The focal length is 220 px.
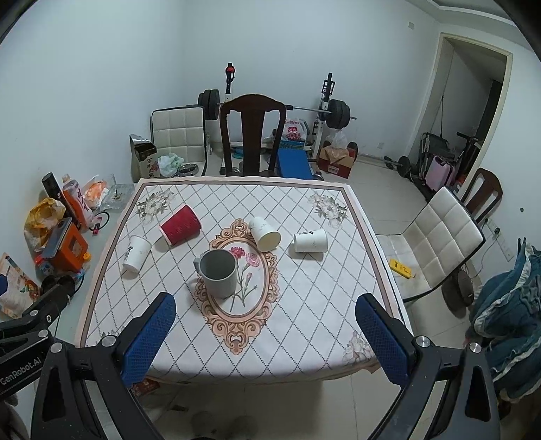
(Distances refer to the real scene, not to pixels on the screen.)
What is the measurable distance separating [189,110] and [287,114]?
1353 millimetres

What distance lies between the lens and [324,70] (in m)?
1.917

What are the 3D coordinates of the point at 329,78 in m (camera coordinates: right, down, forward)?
(0.594, -1.412, 1.771)

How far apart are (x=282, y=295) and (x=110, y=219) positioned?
67.2cm

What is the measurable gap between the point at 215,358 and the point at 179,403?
0.797 metres

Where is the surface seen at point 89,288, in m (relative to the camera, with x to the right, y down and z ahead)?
(-0.531, 0.193, 0.448)

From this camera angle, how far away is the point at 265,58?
5.919ft

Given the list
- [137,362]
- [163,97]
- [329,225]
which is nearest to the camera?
[137,362]

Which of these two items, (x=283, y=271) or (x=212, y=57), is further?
(x=212, y=57)

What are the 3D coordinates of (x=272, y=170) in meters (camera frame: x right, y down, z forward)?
(0.017, -0.363, 1.554)

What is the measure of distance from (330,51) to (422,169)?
1979 millimetres

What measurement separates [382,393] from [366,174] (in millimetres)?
2382

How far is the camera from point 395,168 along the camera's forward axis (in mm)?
2770

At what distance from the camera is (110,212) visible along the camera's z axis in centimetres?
67.9

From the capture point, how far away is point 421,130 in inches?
92.41

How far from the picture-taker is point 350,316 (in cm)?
49.6

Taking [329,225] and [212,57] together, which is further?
[212,57]

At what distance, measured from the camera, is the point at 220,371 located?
1.230 ft

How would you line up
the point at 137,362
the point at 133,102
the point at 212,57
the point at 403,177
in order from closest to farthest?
the point at 137,362
the point at 133,102
the point at 212,57
the point at 403,177

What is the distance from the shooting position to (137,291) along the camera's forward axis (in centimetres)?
48.0

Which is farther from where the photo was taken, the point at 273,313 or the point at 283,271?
the point at 283,271

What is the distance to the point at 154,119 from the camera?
129.2 cm

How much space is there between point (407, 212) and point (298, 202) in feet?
6.250
